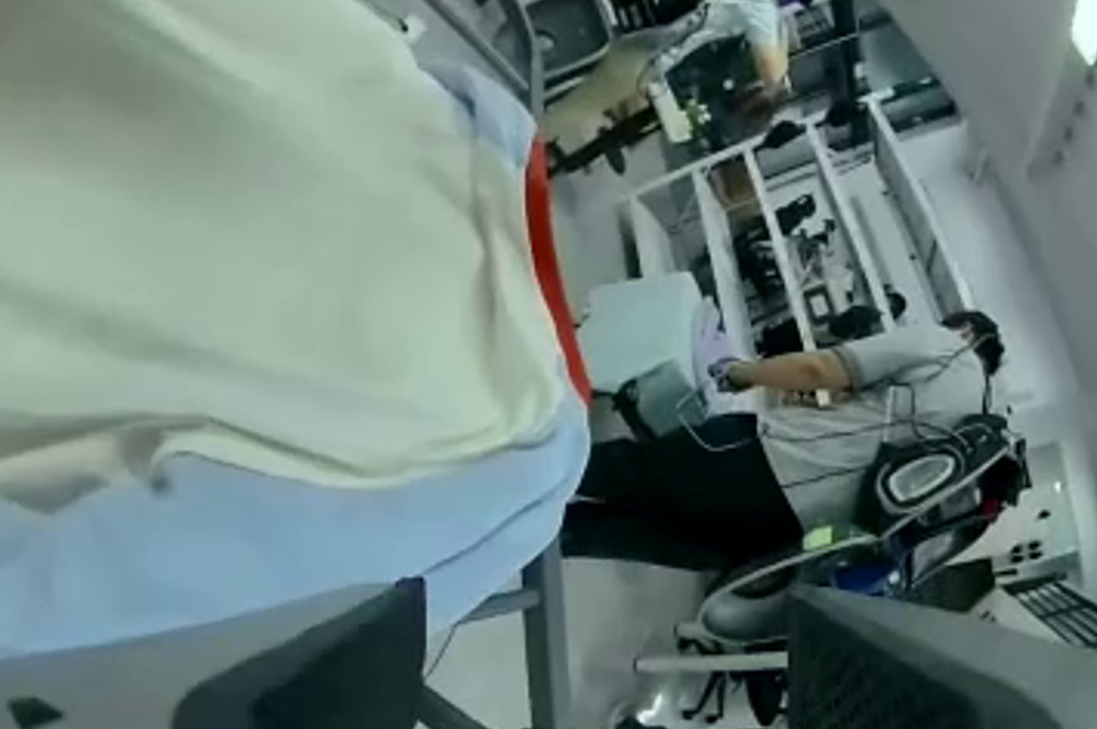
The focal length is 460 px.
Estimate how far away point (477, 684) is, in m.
1.205
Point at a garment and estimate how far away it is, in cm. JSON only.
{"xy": [684, 501], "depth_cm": 115.2}
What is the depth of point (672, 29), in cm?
141.6
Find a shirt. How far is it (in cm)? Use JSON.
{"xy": [823, 452], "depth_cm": 101.7}
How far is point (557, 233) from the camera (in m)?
2.389
